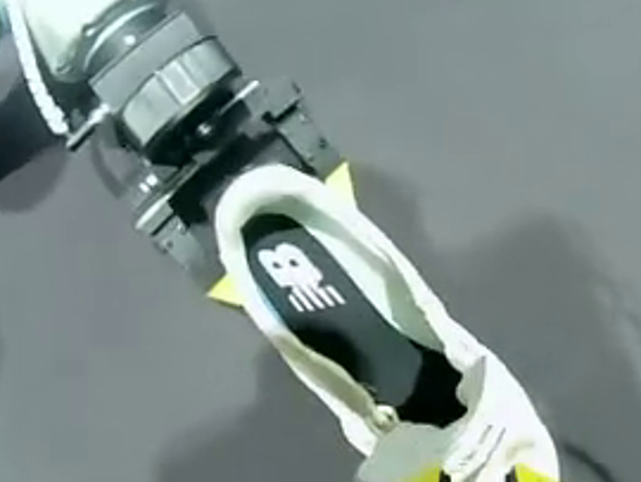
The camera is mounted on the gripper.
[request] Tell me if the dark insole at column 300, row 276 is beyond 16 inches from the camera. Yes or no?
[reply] No
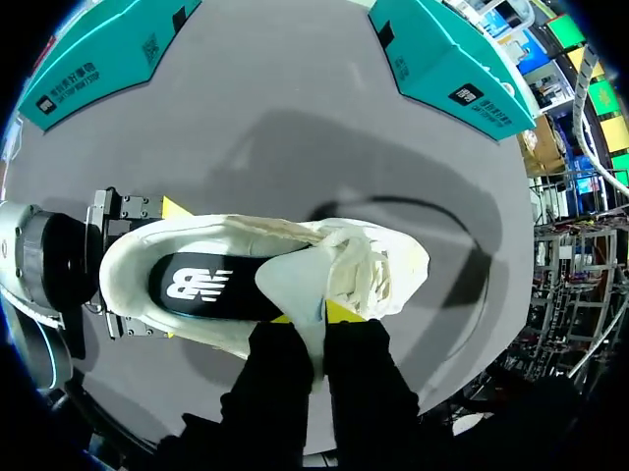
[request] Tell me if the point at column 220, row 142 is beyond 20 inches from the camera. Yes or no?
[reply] No
